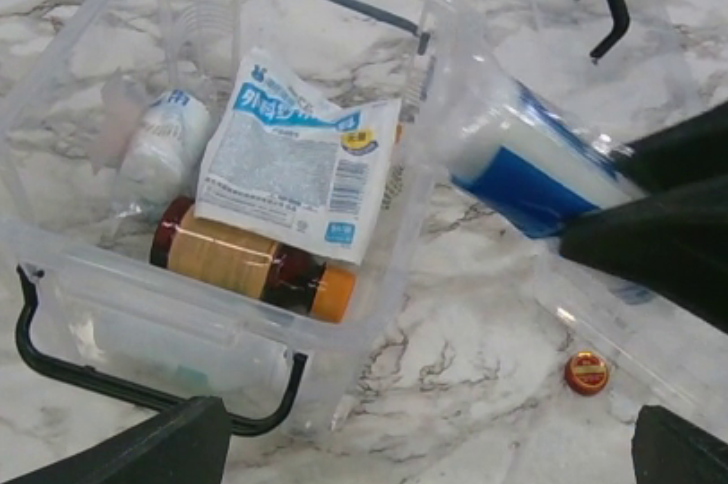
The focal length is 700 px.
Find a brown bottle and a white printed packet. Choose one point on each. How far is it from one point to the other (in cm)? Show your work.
Brown bottle: pixel (242, 262), depth ~ 34.6 cm
White printed packet: pixel (294, 169), depth ~ 36.4 cm
Offset in the image plane ~ 5.5 cm
Depth offset = 36.4 - 34.6 = 1.8 cm
Straight-line distance = sqrt(offset in the image plane**2 + depth offset**2) = sqrt(5.5**2 + 1.8**2) = 5.8 cm
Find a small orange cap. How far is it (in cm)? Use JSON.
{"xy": [334, 291], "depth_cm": 36.2}
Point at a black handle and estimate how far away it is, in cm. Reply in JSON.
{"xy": [79, 375], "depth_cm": 27.0}
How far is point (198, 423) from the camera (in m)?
0.133
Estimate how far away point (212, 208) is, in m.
0.343
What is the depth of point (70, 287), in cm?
26.6
